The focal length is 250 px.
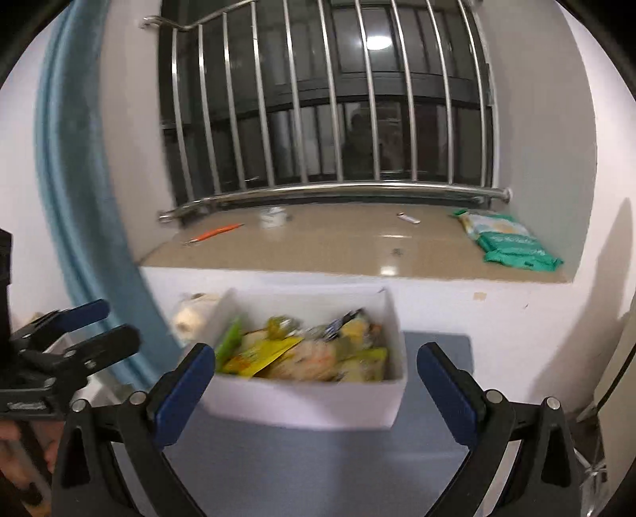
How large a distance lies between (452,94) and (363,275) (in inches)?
29.36

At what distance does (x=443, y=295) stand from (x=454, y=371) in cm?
38.1

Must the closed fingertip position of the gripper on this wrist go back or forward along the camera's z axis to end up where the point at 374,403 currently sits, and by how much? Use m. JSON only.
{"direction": "forward", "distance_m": 0.123}

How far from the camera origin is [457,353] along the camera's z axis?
15.13 inches

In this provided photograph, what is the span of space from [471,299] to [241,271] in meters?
0.47

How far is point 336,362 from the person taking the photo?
12.13 inches

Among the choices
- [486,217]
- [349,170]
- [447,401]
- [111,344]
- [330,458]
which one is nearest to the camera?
[447,401]

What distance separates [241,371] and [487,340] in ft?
1.68

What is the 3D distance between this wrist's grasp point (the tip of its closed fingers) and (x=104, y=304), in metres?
0.21

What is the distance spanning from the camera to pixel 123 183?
22.07 inches

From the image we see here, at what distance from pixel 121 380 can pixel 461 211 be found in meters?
1.49

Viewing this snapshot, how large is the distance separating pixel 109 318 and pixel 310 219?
0.70 metres

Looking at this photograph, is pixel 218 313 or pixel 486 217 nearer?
pixel 218 313

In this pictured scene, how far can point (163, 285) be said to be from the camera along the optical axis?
0.61 meters

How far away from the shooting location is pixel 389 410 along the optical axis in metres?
0.26

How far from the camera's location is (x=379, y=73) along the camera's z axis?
0.59 meters

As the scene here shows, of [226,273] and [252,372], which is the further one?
[226,273]

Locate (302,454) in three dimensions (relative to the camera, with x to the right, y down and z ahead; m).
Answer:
(-0.015, 0.244, 0.268)

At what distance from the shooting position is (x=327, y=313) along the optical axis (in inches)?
17.32

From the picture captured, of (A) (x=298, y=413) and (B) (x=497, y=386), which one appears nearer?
(A) (x=298, y=413)

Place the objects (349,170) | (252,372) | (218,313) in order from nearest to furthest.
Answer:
(252,372) → (218,313) → (349,170)

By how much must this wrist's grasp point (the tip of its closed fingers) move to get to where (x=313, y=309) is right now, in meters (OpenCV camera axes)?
(-0.002, 0.026, 0.311)

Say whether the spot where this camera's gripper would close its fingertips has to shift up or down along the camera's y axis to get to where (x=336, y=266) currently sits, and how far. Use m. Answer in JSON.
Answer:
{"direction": "up", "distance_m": 0.053}

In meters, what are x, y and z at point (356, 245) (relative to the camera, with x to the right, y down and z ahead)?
(0.098, -0.068, 0.555)

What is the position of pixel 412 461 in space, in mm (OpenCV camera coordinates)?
(132, 247, 234)

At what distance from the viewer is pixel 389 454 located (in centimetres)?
25.1

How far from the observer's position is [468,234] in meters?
0.55
